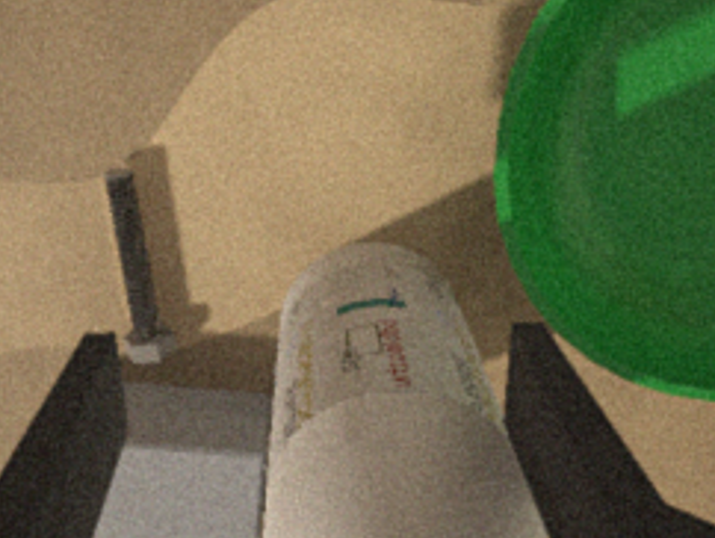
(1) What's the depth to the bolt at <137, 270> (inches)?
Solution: 8.0 in
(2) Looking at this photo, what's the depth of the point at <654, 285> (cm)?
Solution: 21.3 cm
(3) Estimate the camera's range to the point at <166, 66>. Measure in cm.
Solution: 19.3 cm
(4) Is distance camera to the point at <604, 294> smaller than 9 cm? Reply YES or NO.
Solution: NO
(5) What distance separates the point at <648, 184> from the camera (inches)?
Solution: 8.2 in
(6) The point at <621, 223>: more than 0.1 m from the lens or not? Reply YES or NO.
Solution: YES
